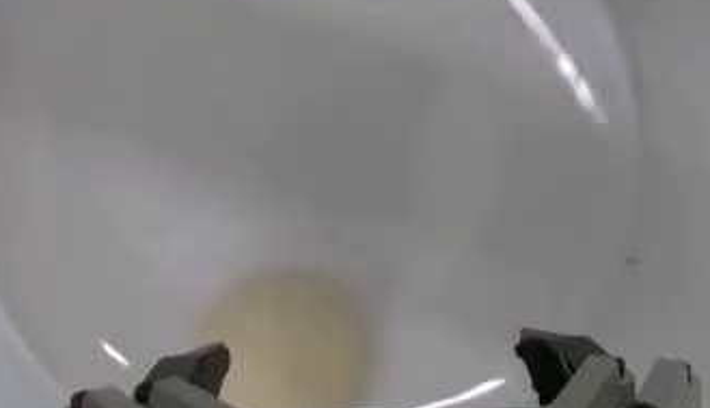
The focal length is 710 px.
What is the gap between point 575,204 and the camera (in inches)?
14.31

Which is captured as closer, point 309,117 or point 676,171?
point 309,117

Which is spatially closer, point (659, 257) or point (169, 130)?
point (169, 130)

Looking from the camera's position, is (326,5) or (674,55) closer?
(326,5)

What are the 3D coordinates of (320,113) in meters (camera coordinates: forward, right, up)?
(0.348, -0.017, 0.044)

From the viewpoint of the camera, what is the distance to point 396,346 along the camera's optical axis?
0.357 metres

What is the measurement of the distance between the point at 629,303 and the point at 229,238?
0.211 meters

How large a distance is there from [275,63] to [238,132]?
38 millimetres

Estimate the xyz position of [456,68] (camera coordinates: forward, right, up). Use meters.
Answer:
(0.354, 0.050, 0.068)

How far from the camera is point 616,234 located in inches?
14.52

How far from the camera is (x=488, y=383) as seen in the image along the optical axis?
36.3 centimetres

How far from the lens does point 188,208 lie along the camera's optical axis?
34.0 cm

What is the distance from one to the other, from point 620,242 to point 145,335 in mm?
243

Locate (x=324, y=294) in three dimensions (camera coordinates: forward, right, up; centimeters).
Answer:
(35.1, -1.5, -4.4)

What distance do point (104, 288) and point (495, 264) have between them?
0.192 m

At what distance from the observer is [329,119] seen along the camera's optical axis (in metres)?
0.349

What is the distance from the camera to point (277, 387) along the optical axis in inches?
13.31

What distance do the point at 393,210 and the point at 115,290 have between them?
0.458 ft

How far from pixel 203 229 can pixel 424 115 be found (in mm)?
122

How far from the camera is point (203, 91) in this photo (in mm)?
339

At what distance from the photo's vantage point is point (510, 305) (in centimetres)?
36.4
